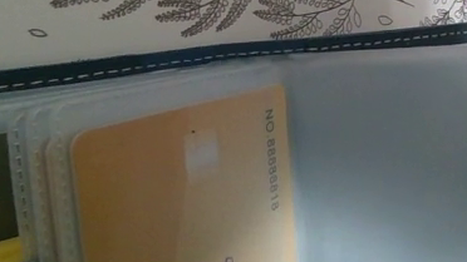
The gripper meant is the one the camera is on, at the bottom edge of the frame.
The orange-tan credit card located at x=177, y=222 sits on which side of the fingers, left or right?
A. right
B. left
B

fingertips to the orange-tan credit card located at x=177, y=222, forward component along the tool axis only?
8 millimetres

